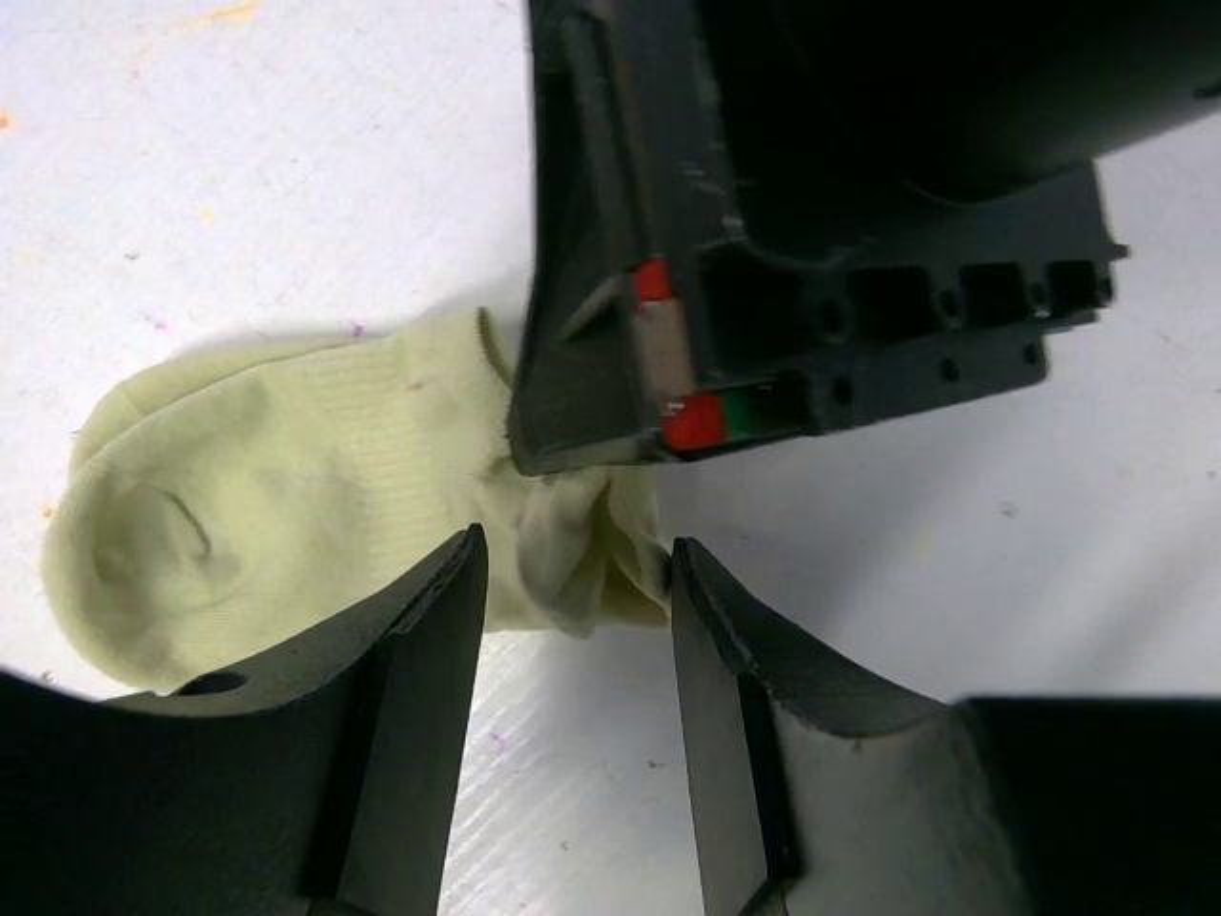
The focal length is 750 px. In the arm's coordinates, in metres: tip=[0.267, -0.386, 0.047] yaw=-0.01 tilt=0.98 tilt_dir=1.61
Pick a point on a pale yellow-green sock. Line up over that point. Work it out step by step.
Pale yellow-green sock: at (287, 497)
Where the gripper would land: (584, 550)
Error right in the image ≈ -0.073 m
Error up in the image ≈ 0.011 m
Image right, in the arm's axes = (cos(yaw), sin(yaw)) = (cos(-0.01), sin(-0.01)) = (1.000, -0.010)
Image up, in the arm's axes = (-sin(yaw), cos(yaw)) = (0.010, 1.000)
Move = error right · image right + error up · image up = -0.073 · (1.000, -0.010) + 0.011 · (0.010, 1.000) = (-0.073, 0.012) m
New position = tip + move = (0.267, -0.386) + (-0.073, 0.012) = (0.194, -0.374) m
Length of the move = √((-0.073)² + 0.012²) = 0.074 m
Lined up before the move (within 0.02 m)? 0.074 ≥ 0.02, so no
